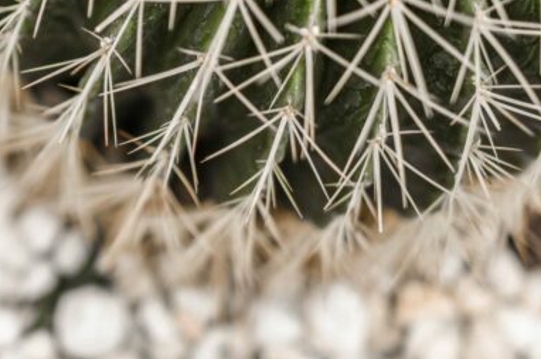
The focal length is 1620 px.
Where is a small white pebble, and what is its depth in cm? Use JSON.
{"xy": [89, 322], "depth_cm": 31.5}
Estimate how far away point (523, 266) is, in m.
0.33
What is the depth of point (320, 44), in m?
0.25
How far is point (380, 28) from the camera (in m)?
0.25
